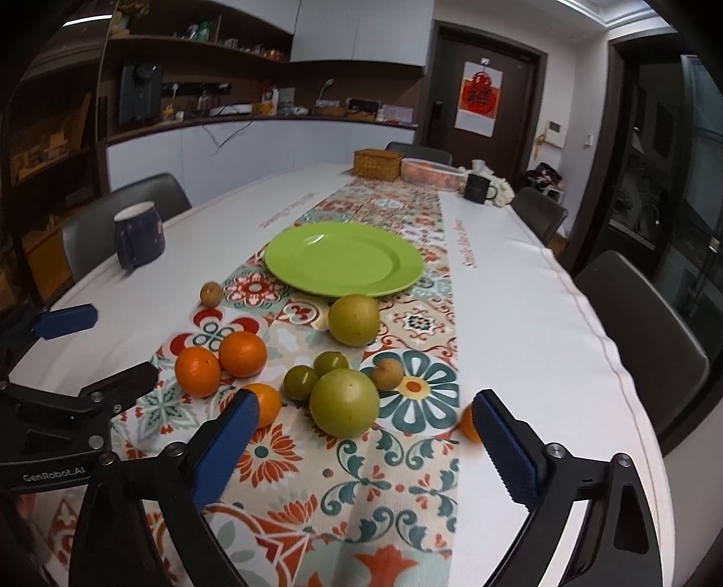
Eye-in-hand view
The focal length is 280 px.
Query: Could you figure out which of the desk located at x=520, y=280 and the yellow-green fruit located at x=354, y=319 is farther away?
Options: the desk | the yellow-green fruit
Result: the desk
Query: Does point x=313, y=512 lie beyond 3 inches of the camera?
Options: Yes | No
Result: Yes
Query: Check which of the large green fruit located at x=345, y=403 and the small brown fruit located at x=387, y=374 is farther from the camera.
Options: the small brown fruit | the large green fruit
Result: the small brown fruit
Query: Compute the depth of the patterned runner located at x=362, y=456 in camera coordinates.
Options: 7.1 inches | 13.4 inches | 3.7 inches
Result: 7.1 inches
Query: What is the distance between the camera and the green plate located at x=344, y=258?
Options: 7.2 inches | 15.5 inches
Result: 15.5 inches
